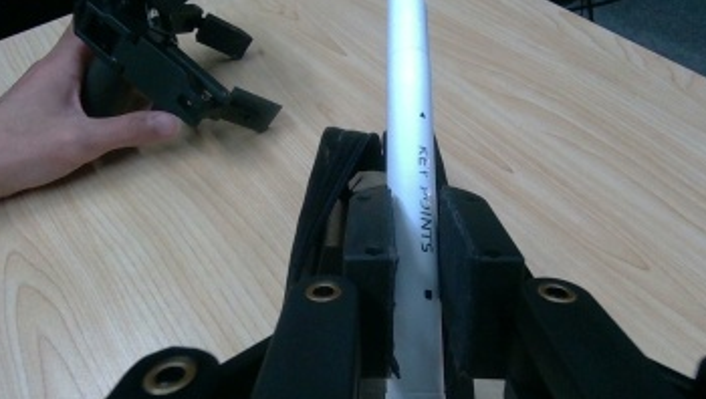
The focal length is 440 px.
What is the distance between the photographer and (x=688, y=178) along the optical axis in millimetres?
280

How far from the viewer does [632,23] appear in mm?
1407

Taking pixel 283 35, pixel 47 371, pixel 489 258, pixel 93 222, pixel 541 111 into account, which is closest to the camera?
pixel 489 258

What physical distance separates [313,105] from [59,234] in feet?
0.631

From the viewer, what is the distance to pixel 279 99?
34.8 cm

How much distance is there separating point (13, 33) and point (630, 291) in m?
0.592

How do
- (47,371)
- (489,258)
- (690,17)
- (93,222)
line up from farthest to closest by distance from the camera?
(690,17), (93,222), (47,371), (489,258)

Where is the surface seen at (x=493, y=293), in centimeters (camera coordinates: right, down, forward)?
(2.5, 1.6, 7.5)

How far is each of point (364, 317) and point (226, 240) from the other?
212mm

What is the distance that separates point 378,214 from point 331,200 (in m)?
0.118

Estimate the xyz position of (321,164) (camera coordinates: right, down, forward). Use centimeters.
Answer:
(-1.6, -1.8, 23.0)

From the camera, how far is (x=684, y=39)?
134.2cm

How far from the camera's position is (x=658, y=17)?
1418 millimetres

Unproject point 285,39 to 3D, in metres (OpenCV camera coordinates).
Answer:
(-0.060, -0.144, 0.396)

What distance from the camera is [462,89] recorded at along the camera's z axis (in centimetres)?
34.4

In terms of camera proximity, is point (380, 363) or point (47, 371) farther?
point (47, 371)

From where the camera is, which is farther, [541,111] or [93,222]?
[541,111]

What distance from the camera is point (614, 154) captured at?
296mm

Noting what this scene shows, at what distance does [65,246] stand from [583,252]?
1.043 ft

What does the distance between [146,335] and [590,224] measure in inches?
10.52

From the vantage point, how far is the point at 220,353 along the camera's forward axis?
0.233 metres

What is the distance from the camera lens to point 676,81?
1.104 ft

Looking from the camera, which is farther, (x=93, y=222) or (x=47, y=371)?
(x=93, y=222)
